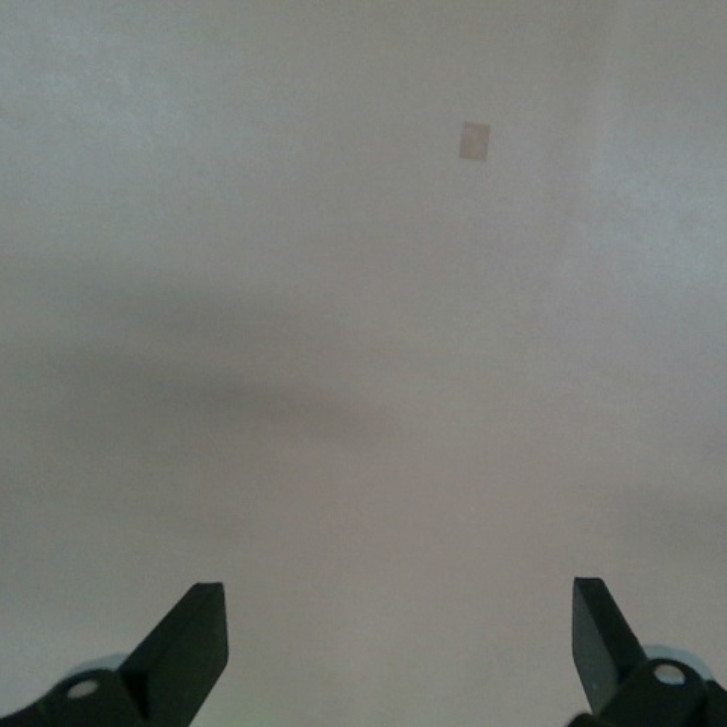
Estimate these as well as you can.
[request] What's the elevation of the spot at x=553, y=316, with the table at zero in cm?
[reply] 0.0
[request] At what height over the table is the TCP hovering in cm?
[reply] 37.4
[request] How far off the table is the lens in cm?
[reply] 52.2
